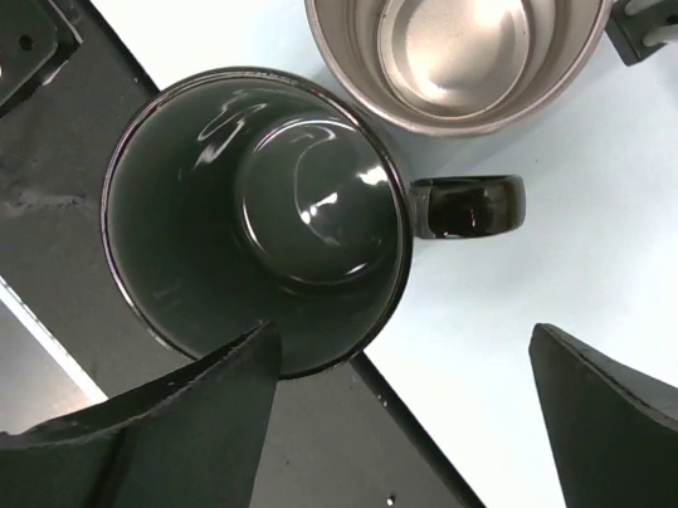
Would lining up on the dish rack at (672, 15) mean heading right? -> yes
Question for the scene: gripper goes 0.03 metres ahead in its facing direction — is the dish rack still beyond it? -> yes
